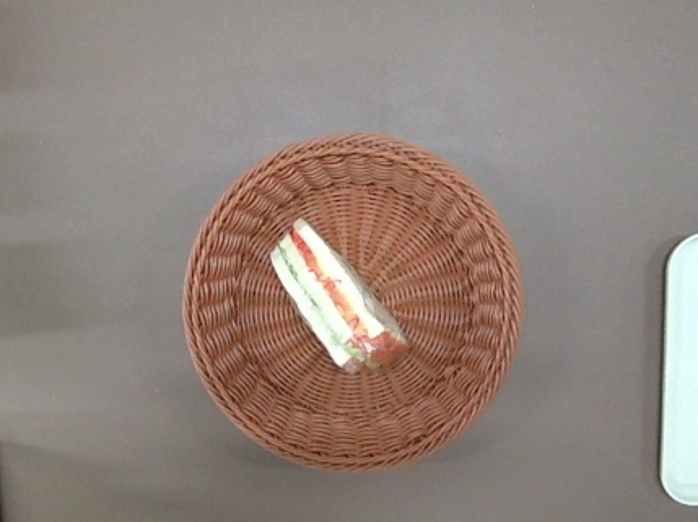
**is there a sandwich here
Reply YES or NO.**
YES

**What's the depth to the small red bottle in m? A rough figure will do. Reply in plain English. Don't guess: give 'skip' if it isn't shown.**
skip

**Where in the image can you see the basket? Don't guess: give 'skip' if it isn't shown.**
(446, 381)

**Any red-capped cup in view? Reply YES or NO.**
NO

